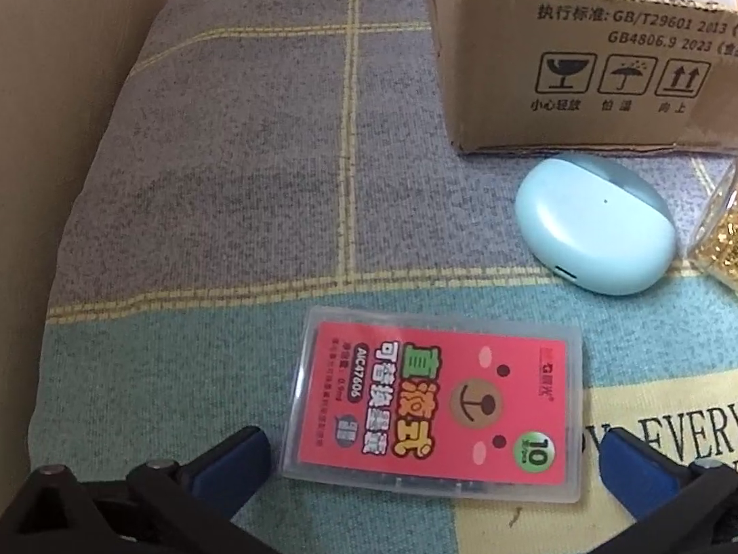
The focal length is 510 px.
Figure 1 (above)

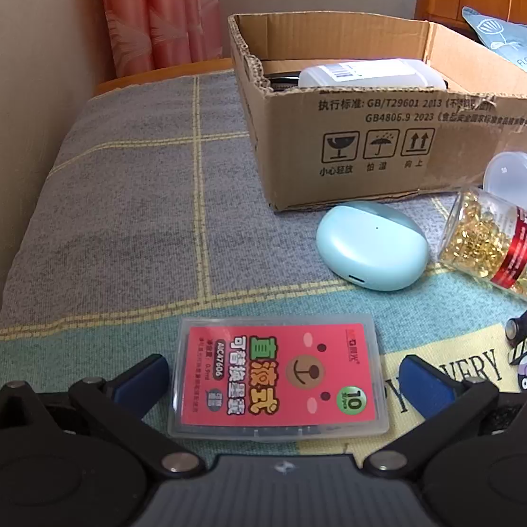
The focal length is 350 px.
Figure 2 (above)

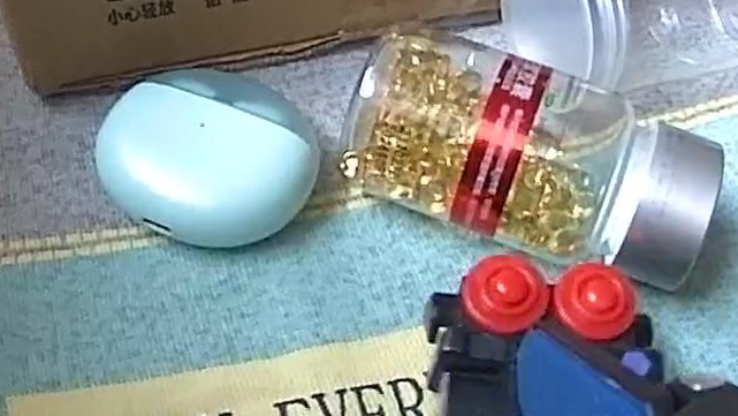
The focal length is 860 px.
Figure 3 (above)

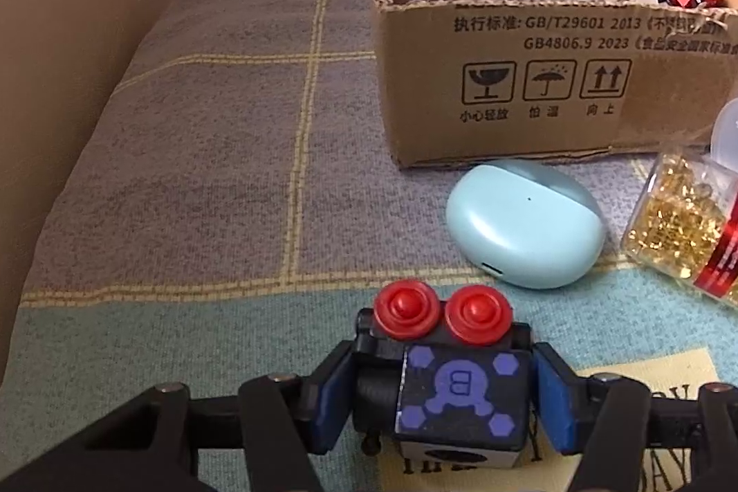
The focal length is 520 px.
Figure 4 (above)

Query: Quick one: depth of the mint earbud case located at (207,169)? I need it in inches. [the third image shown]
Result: It's about 8.4 inches away.
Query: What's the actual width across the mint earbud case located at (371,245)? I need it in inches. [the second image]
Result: Close to 2.3 inches.
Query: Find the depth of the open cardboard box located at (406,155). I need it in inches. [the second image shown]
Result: The depth is 7.4 inches.
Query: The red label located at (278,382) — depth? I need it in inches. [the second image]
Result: 5.4 inches from the camera.
